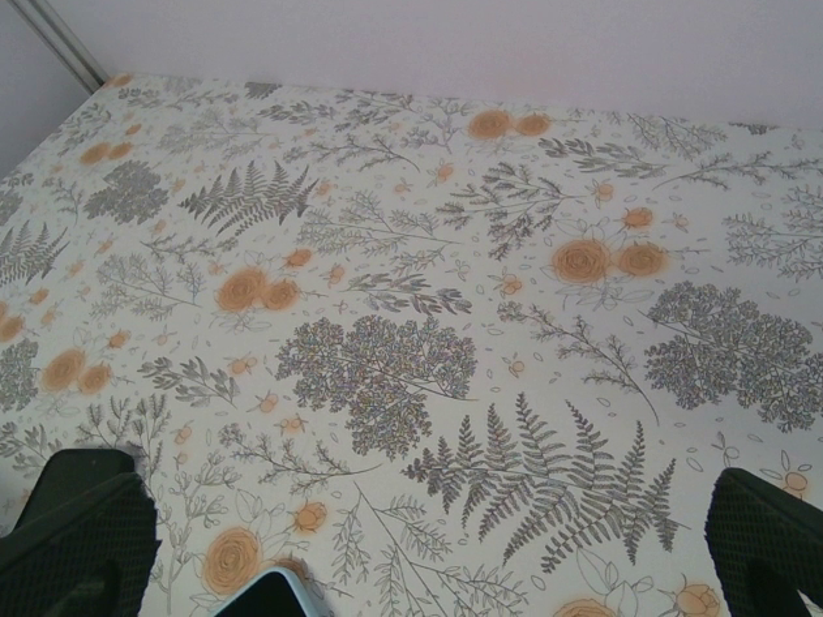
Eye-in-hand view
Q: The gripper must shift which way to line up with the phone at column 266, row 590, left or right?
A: left
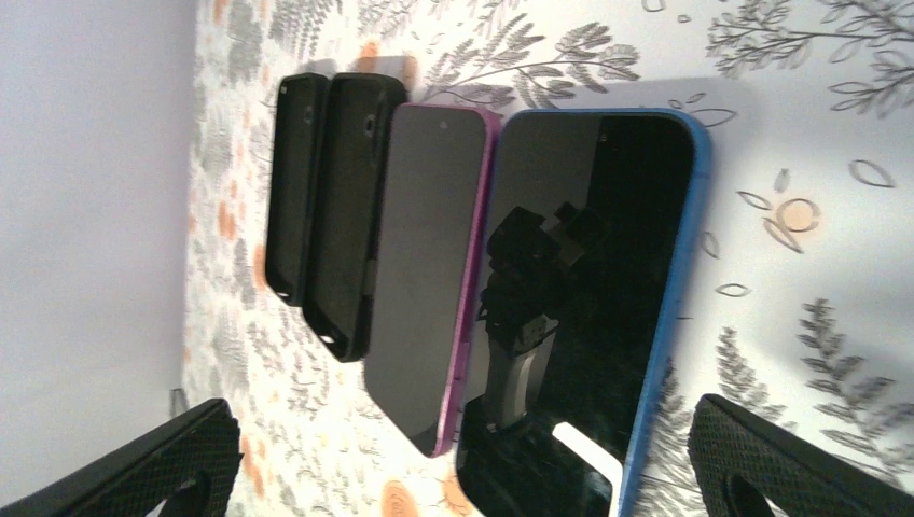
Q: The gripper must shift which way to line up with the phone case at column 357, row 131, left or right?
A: left
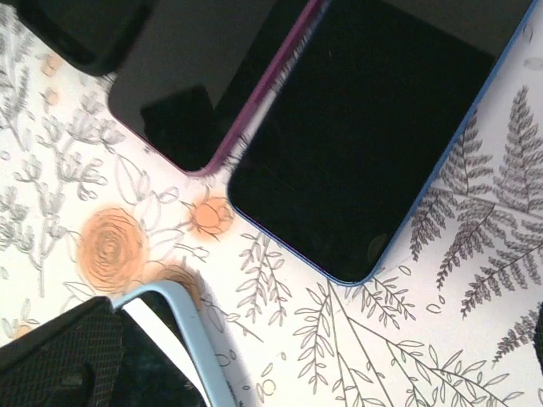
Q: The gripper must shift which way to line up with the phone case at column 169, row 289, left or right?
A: left
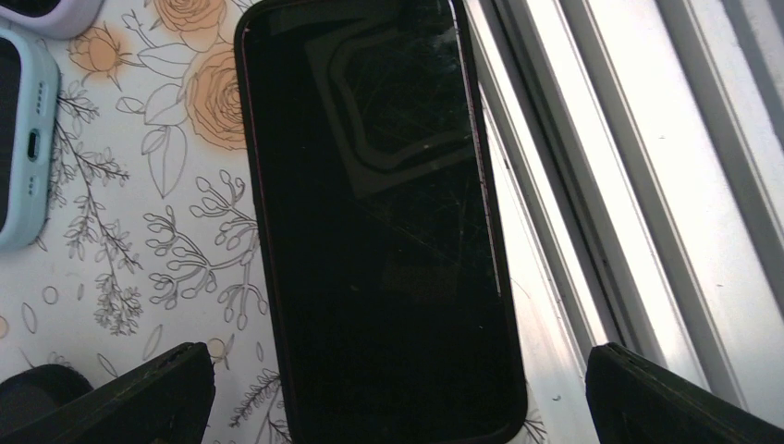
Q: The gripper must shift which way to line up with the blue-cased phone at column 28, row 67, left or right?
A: left
